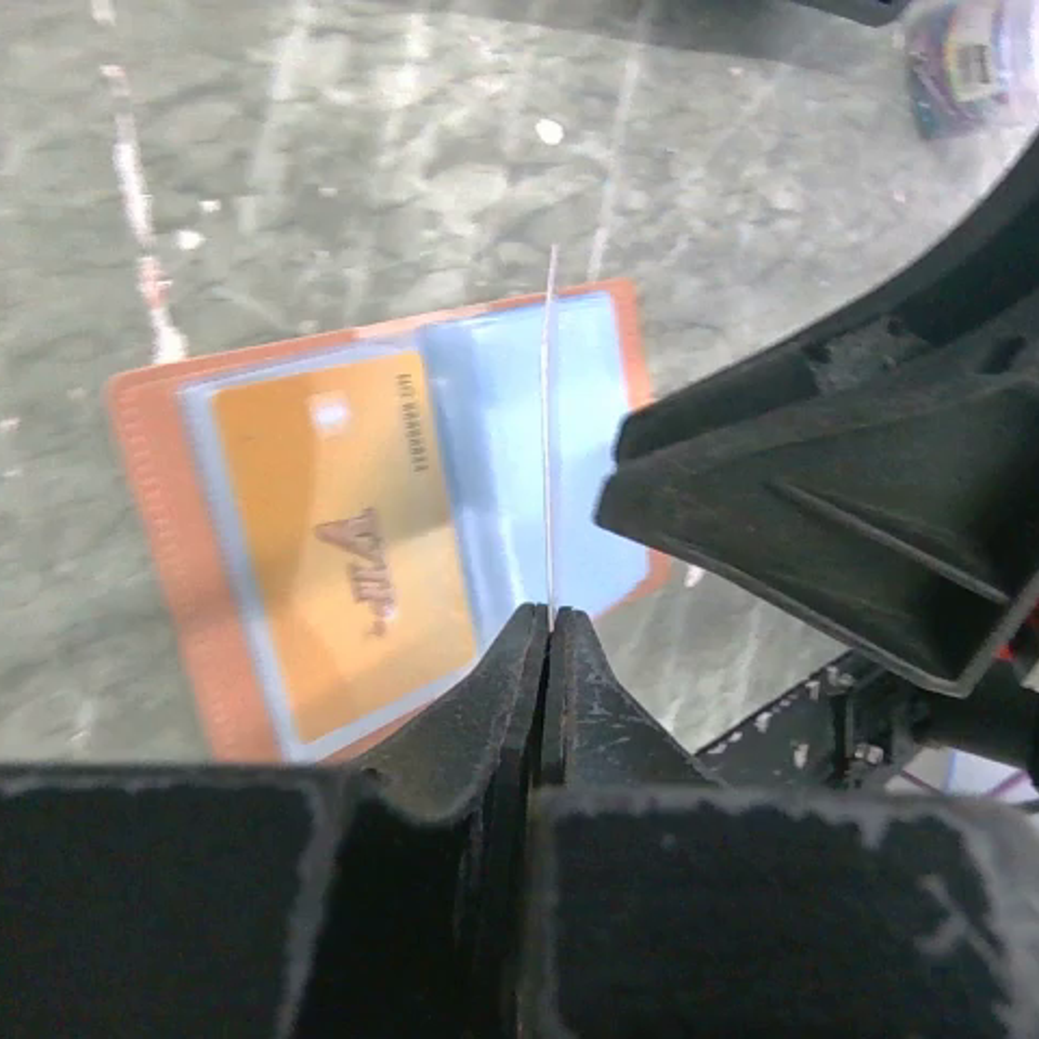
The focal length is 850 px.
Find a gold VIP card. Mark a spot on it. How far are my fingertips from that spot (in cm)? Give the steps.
Where the fingertips would meet: at (598, 632), depth ≈ 14.9 cm
Gold VIP card: at (349, 589), depth ≈ 20.6 cm
Forward = object depth - fingertip depth = 20.6 - 14.9 = 5.7 cm
Right of the fingertips ≈ -6.0 cm
Down from the fingertips ≈ -0.3 cm
Straight-line distance = √(forward² + right² + down²) = √(5.7² + (-6.0)² + (-0.3)²) = 8.3 cm
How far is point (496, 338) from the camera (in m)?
0.230
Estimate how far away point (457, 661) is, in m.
0.232
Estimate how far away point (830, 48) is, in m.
0.341
